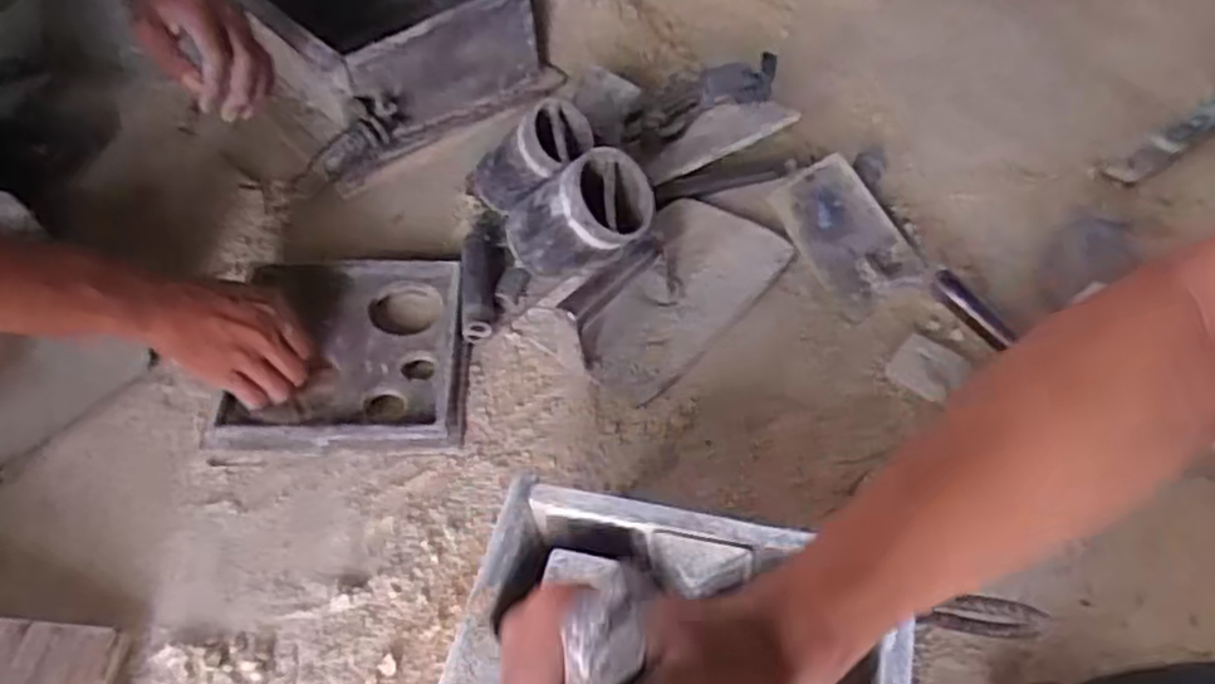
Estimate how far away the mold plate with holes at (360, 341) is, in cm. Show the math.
Opposite edges: (211, 419), (466, 419)
True span ≈ 20.9 cm
Span in the image = 466 - 211 = 255 px
Focal length ≈ 840 px
Depth = focal length * true span / span in the image = 840 * 20.9 / 255 = 68.8 cm
